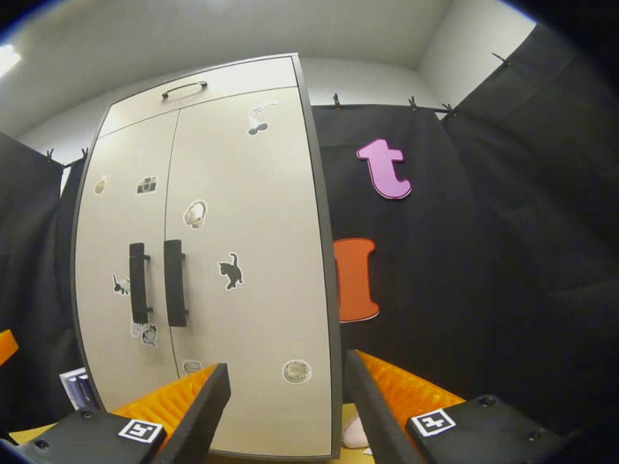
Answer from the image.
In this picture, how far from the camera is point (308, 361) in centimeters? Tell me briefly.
33.1 centimeters or so.
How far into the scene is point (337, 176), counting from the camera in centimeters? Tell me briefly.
94.6 centimeters, roughly.
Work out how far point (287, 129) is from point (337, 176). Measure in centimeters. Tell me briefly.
Looks like 54.4 centimeters.
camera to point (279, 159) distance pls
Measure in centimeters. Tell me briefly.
Looks like 40.6 centimeters.
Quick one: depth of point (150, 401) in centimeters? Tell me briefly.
About 7.5 centimeters.
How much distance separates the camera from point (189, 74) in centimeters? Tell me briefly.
Roughly 49.7 centimeters.
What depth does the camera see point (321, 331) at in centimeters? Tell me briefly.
Depth: 34.2 centimeters.
